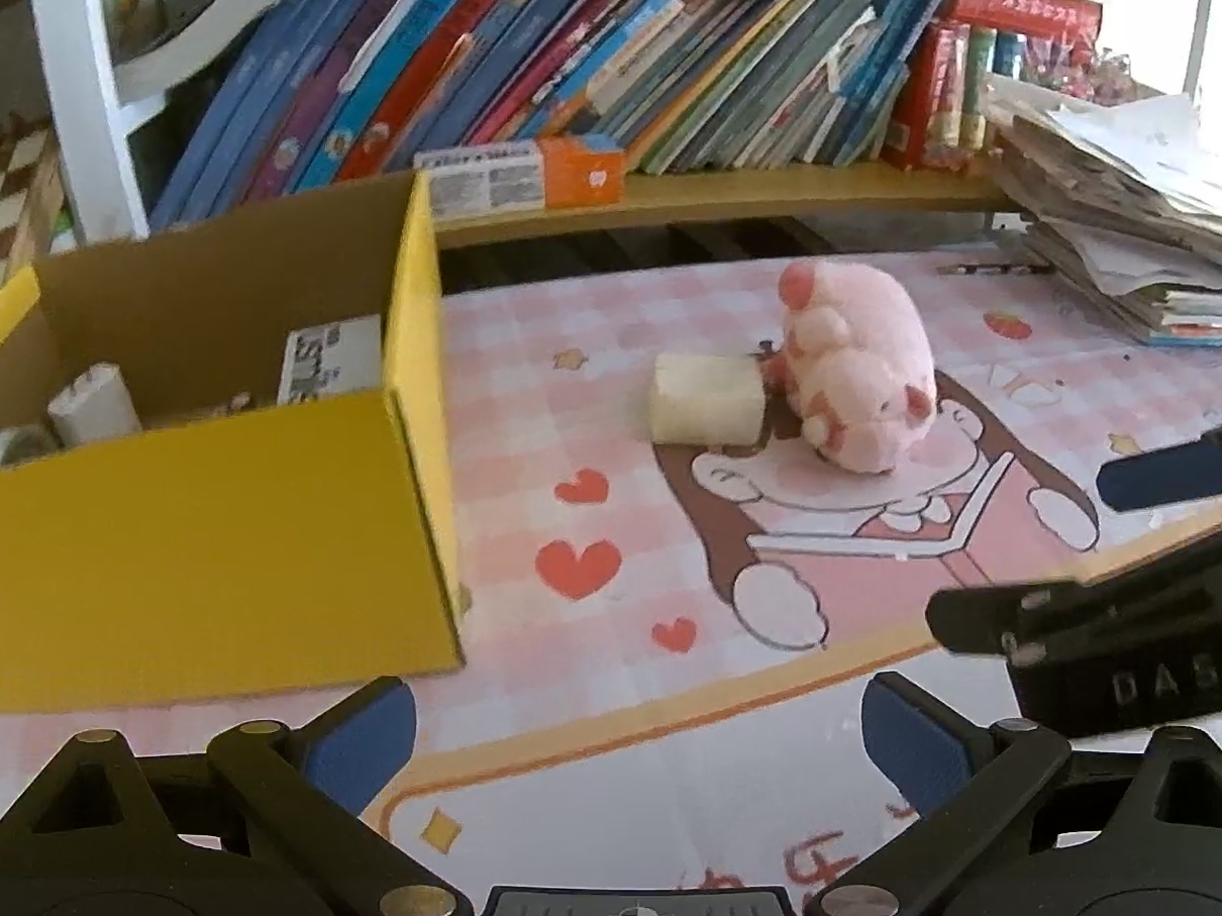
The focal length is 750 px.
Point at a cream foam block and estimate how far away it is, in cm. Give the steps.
Location: (704, 401)
Edges: (647, 400), (766, 400)
Size in pixels = 766 − 647 = 119 px
Actual size ≈ 5.6 cm
Depth = focal length × actual size ÷ size in pixels = 750 × 5.6 ÷ 119 = 35.3 cm
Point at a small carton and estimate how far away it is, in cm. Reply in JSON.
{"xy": [332, 354], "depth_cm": 34.6}
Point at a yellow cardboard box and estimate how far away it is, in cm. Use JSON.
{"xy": [166, 551], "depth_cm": 19.4}
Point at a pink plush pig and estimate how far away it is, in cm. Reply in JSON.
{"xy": [857, 366], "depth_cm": 32.1}
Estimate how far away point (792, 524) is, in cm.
32.4
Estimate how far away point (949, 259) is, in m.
0.559
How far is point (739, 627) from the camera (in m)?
0.281
